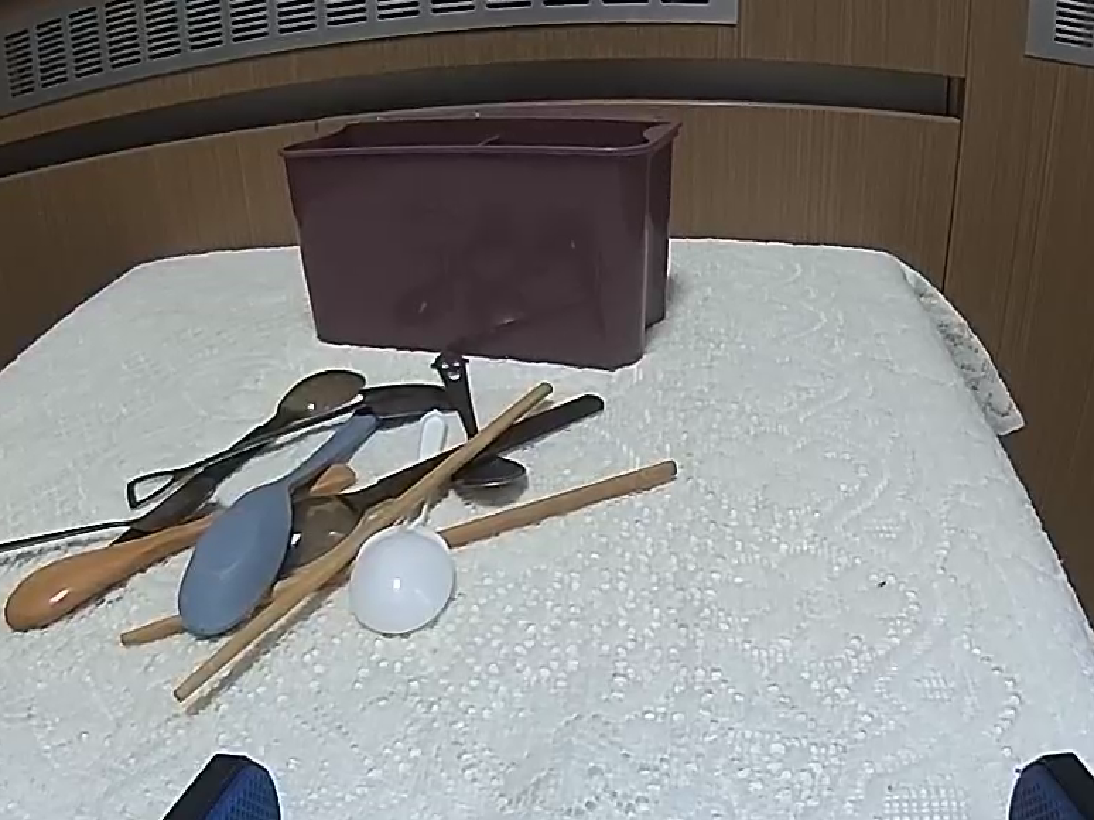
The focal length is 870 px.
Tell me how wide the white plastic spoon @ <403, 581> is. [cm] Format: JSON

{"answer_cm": 3.7}

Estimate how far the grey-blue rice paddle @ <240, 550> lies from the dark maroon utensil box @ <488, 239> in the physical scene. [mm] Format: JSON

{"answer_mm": 188}

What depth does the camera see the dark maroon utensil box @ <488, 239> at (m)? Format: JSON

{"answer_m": 0.378}

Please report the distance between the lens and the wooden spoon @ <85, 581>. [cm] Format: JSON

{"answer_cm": 25.9}

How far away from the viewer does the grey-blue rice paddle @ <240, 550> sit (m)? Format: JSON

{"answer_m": 0.263}

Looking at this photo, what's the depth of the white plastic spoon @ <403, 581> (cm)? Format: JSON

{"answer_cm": 26.7}

